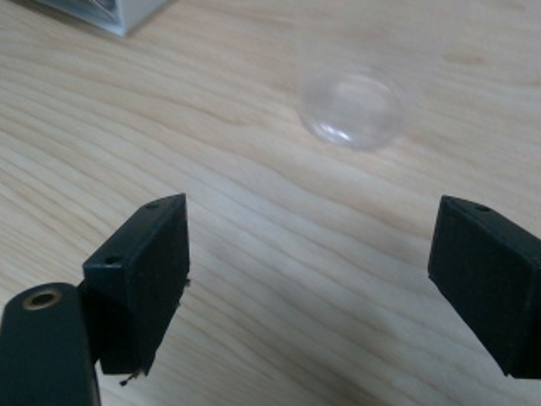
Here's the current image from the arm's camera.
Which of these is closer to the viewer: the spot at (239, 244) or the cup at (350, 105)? The spot at (239, 244)
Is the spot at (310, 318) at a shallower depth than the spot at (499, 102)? Yes
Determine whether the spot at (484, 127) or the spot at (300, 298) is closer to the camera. The spot at (300, 298)
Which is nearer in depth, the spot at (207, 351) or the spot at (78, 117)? The spot at (207, 351)
